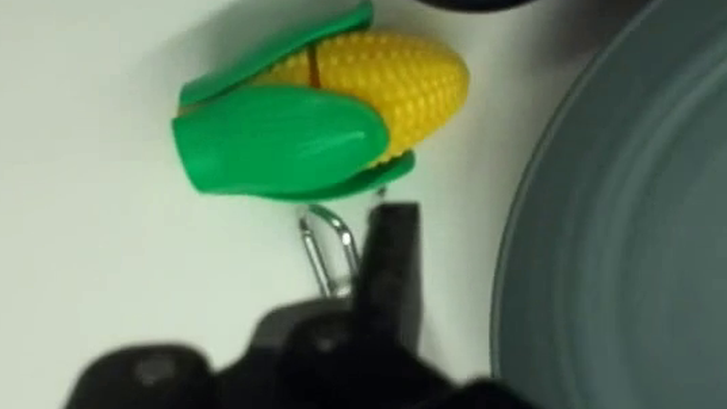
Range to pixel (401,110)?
About 263 millimetres
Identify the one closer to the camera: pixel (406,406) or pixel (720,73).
Pixel (406,406)
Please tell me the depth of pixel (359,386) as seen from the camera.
About 109 millimetres
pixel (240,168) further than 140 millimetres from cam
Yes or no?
Yes
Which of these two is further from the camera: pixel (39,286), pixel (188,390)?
Pixel (39,286)
